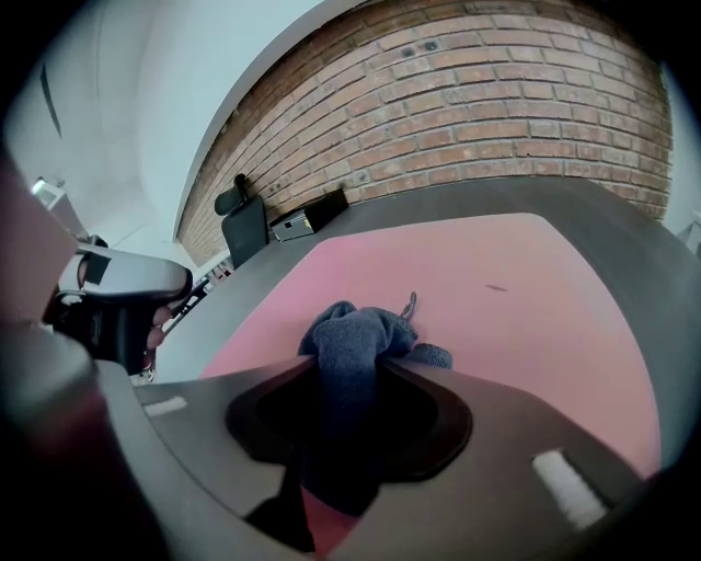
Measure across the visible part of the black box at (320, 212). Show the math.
Actual size ≈ 30.1 cm
Edges: (275, 235), (345, 200)
Size in pixels = √((345 - 275)² + (235 - 200)²) = 78 px
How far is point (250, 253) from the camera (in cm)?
86.8
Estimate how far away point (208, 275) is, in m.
1.07
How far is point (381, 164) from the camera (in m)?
0.51
